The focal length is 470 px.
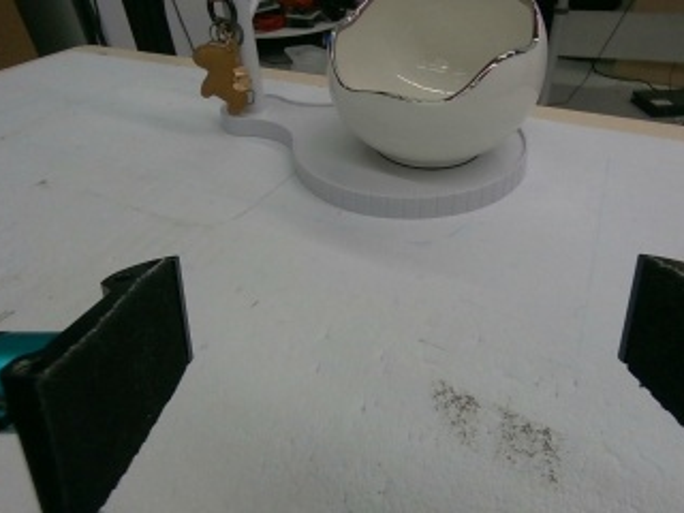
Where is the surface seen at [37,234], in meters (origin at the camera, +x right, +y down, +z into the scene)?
(-0.190, -0.014, 0.294)

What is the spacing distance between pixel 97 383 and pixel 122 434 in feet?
0.035

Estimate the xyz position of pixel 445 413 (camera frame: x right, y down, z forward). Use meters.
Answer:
(0.041, 0.062, 0.181)

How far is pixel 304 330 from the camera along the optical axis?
0.219m

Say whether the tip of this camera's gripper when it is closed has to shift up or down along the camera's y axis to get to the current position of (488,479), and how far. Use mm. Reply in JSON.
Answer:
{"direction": "down", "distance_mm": 72}

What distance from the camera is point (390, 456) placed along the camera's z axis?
16.9 cm

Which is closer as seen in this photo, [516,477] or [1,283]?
[516,477]

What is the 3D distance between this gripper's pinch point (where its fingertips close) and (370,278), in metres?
0.131

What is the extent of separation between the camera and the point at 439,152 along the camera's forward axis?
272mm

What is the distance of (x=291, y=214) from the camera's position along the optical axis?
294mm

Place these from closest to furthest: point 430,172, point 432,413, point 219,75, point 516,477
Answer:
point 516,477 → point 432,413 → point 430,172 → point 219,75

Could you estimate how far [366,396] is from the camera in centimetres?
18.9

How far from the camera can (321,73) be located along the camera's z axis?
2409 millimetres

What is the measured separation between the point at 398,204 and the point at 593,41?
1701 mm

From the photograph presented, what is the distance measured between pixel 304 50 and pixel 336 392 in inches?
110.82

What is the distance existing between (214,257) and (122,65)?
41.3 centimetres

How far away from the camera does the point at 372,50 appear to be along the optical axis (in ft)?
1.048

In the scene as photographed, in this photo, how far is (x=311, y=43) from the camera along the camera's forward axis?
2788 millimetres

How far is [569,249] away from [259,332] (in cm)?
17.2

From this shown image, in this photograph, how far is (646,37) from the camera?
1520 mm

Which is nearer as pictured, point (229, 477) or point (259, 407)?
point (229, 477)

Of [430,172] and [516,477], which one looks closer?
[516,477]

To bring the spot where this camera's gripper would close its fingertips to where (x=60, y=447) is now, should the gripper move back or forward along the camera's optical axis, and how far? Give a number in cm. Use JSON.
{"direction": "back", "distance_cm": 5.6}

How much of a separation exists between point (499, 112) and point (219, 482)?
8.88 inches

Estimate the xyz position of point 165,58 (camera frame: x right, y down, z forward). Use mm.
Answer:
(-215, -242, 571)

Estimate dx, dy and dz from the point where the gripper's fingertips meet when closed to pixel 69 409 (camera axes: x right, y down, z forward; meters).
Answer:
(-0.046, 0.013, -0.054)

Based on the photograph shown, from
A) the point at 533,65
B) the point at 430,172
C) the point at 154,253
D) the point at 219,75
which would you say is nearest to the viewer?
the point at 533,65
